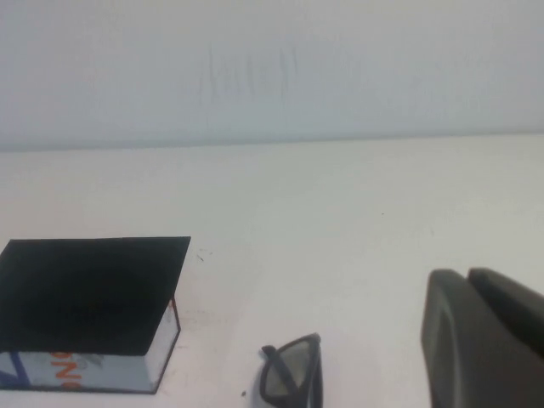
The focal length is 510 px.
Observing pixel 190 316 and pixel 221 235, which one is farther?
pixel 221 235

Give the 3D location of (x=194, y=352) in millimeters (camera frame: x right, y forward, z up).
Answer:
(-54, 392, -109)

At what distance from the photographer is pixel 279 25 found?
64.0 cm

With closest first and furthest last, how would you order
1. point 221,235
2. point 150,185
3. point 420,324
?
1. point 420,324
2. point 221,235
3. point 150,185

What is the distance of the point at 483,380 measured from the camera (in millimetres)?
73

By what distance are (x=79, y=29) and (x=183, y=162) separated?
0.212 m

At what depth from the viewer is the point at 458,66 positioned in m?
0.658

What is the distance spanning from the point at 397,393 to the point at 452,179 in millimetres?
354

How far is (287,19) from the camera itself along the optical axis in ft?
2.082

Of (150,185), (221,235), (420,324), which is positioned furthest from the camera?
(150,185)

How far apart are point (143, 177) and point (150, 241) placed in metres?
0.246

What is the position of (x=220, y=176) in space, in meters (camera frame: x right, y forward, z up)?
(-0.058, 0.670, 0.044)

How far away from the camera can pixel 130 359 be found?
13.30 inches

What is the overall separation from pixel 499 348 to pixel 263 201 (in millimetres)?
524

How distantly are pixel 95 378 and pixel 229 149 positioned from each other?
452 mm

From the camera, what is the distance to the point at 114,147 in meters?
0.746

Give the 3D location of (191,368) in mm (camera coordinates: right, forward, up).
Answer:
(-54, 378, -117)

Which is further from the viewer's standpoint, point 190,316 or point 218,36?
point 218,36

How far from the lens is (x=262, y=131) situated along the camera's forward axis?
0.725 metres

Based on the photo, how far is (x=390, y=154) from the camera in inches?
27.82

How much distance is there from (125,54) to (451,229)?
45.8 centimetres

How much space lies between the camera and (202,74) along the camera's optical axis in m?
0.681

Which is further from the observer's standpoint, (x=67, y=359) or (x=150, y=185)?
(x=150, y=185)
